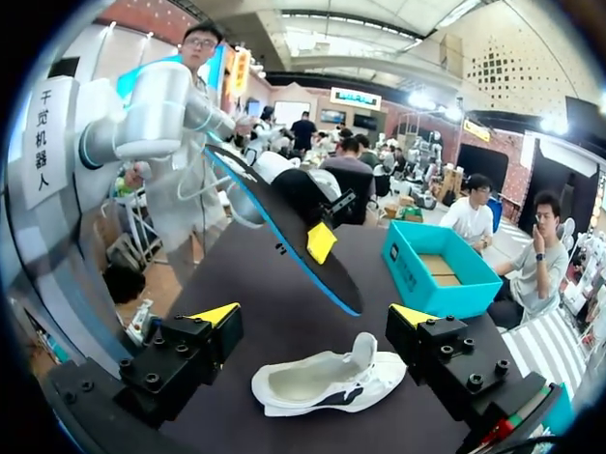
- Pixel (309,303) and pixel (163,284): which is further from the camera?
- Pixel (163,284)
- Pixel (163,284) and pixel (337,405): distance? I need it in centimetres.
- 175.2 centimetres
- Which has the lower depth value, pixel (421,92) or pixel (272,219)?
- Pixel (272,219)
- How far back from the lens is pixel (361,73)? I need it in centimetres.
- 496.1 centimetres
- Pixel (337,405) — depth? I need it in centimetres.
- 24.2 centimetres
